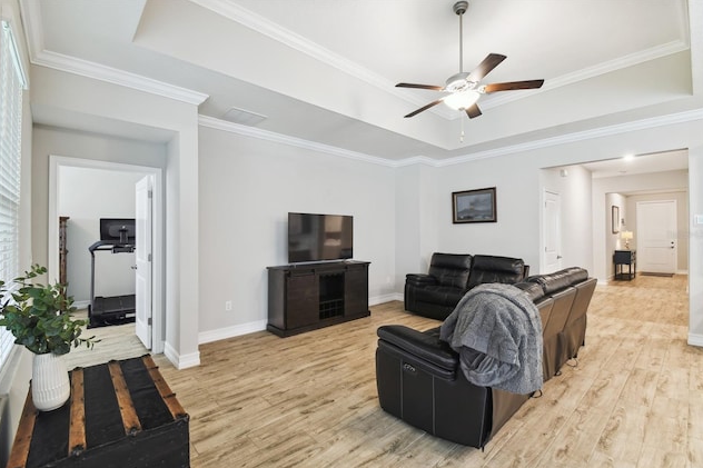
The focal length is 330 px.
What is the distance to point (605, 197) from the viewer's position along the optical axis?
29.2 ft

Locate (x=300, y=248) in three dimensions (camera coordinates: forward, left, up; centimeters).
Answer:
(462, 71, -20)

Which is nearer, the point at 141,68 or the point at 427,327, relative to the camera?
the point at 141,68

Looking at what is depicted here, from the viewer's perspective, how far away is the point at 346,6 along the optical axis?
9.37 feet

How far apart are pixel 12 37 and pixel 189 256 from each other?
2.01 meters

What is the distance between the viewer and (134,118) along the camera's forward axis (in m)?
3.00

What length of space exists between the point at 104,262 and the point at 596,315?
8.42m

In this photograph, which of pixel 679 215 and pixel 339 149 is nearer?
pixel 339 149

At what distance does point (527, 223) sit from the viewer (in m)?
5.26

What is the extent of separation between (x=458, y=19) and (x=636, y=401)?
3.54 metres

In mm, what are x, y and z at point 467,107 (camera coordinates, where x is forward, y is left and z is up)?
(3200, -1118, 1219)

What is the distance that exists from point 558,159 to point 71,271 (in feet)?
26.9

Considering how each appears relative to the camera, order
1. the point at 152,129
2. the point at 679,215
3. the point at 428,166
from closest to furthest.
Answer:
the point at 152,129
the point at 428,166
the point at 679,215

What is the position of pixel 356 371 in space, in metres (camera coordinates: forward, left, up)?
(3.20, -0.05, -1.33)

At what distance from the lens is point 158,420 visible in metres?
1.31

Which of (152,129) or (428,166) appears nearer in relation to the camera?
(152,129)

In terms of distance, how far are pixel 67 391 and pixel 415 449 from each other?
1.88 m

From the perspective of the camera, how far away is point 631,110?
3879 millimetres

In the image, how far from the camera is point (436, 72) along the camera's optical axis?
4.04 metres

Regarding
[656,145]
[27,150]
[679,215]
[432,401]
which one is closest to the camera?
[432,401]

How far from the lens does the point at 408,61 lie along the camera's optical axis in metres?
3.78

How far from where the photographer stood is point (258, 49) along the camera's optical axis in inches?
123

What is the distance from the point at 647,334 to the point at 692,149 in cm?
232
